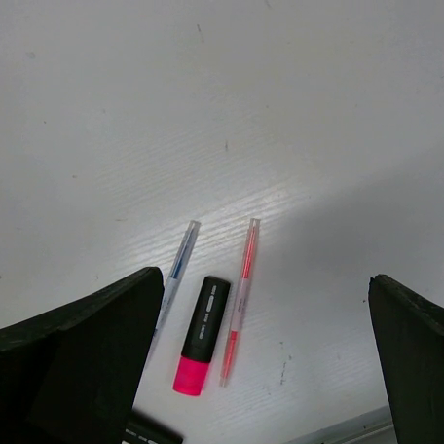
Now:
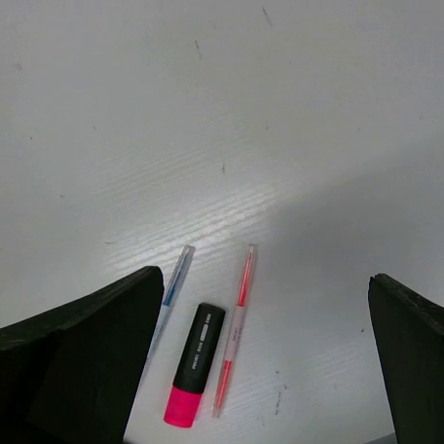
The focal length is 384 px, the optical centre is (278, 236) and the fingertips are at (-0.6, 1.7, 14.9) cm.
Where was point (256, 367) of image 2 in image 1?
[261, 337]
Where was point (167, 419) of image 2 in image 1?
[177, 387]
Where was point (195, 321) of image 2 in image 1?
[201, 293]
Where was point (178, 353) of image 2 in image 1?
[186, 324]
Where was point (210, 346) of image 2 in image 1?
[216, 317]
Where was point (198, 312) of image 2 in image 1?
[204, 284]
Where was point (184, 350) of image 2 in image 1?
[191, 321]
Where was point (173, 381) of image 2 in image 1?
[182, 351]
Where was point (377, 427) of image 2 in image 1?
[380, 398]
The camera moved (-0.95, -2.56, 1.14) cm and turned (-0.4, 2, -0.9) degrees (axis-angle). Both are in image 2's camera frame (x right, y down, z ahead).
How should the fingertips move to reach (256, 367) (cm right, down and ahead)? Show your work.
Same point in image 1: (261, 337)
Lens distortion: small
Without the rotation = (261, 337) rotated by (0.4, -2, 0.9) degrees = (246, 334)
Disparity in y = 334 - 367 = -33 px
Pixels from centre = 334 - 236 = 98 px
Depth = (focal length * move down - pixels from centre * move ahead) / disparity = (384 * (-2.56) - 98 * 1.14) / (-33) = (-983.04 - 111.72) / (-33) = -1094.76 / (-33) = 33.2 cm
Right of the camera = (x - centre x) * depth / focal length = (256 - 278) * 33.2 / 384 = -1.9 cm
Down from the camera = (y - centre y) * depth / focal length = (367 - 236) * 33.2 / 384 = 11.3 cm
Offset = (right, down, depth) - fingertips = (-1.9, 11.3, 33.2) - (-0.6, 1.7, 14.9) = (-1.3, 9.6, 18.3) cm
Would closing now pinch that exact spot? no
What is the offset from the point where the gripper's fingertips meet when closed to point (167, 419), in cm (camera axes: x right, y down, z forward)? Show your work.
Same point in image 1: (177, 387)
Lens distortion: small
Without the rotation = (177, 387) rotated by (0.4, -2, 0.9) degrees = (160, 384)
Disparity in y = 384 - 419 = -35 px
Pixels from centre = 384 - 236 = 148 px
Depth = (focal length * move down - pixels from centre * move ahead) / disparity = (384 * (-2.56) - 148 * 1.14) / (-35) = (-983.04 - 168.72) / (-35) = -1151.76 / (-35) = 32.9 cm
Right of the camera: about -9.6 cm
Down from the camera: about 15.8 cm
Offset = (right, down, depth) - fingertips = (-9.6, 15.8, 32.9) - (-0.6, 1.7, 14.9) = (-9.0, 14.1, 18.0) cm
Would closing now pinch that exact spot? no
